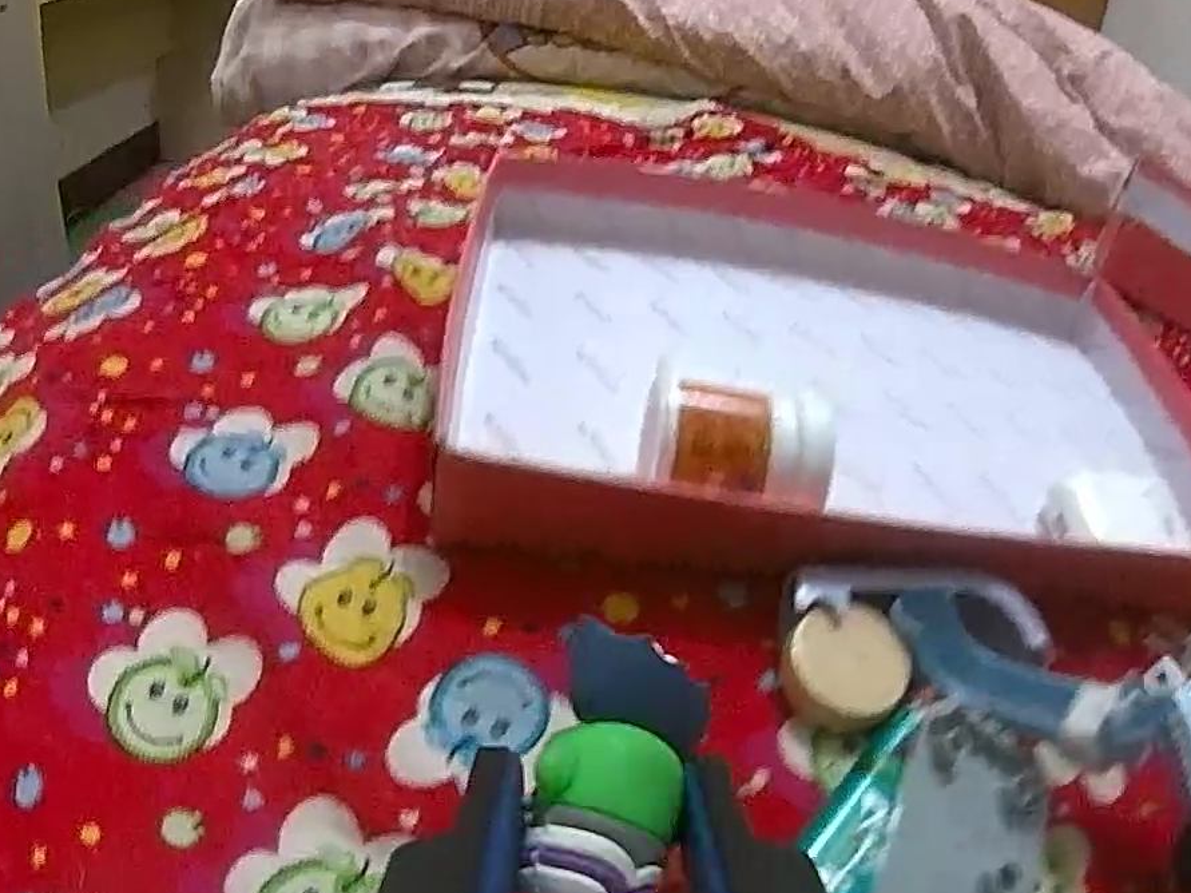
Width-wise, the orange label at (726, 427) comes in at 2.3 cm.
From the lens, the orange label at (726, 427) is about 18.7 cm away.
